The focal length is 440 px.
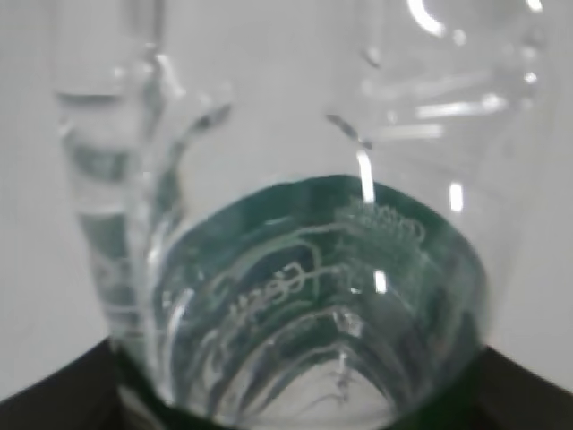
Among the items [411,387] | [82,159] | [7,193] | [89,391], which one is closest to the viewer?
[89,391]

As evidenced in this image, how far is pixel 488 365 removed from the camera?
7.7 centimetres

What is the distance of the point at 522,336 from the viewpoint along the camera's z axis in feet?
1.08

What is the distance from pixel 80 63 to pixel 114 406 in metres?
0.29

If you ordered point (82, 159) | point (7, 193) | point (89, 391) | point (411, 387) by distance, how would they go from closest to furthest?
point (89, 391) < point (411, 387) < point (7, 193) < point (82, 159)

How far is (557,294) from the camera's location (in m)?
0.33

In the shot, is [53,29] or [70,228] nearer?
[53,29]

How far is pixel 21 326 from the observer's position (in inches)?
11.93

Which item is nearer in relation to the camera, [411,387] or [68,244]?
[411,387]

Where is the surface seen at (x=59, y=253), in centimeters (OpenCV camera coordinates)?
(-16.6, 4.0, 32.1)

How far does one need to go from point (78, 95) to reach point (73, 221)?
0.300ft

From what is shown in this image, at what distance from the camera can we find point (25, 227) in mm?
293

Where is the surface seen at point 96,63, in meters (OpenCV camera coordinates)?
(-0.133, -0.094, 0.307)

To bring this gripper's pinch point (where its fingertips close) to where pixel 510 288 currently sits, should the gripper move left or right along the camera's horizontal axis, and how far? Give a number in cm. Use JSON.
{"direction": "right", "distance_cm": 16.9}

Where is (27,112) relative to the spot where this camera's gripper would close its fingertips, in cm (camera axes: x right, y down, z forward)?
(-16.4, -8.0, 15.9)

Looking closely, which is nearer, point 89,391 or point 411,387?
point 89,391

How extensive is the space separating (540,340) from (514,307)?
29 millimetres

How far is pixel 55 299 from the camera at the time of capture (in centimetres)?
32.5

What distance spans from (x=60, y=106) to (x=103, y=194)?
2.63 inches

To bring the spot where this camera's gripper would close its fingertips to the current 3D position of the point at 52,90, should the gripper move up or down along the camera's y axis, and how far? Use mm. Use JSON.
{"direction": "up", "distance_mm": 97}

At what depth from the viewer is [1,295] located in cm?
28.6

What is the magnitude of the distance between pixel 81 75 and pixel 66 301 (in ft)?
0.55

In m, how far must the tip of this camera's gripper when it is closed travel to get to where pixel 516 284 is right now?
0.28

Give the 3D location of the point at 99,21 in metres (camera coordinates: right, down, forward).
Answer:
(-0.129, -0.122, 0.304)

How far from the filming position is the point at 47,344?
0.33 m

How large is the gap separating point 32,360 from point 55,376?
297 mm

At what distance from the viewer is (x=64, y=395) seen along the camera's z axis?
66 mm
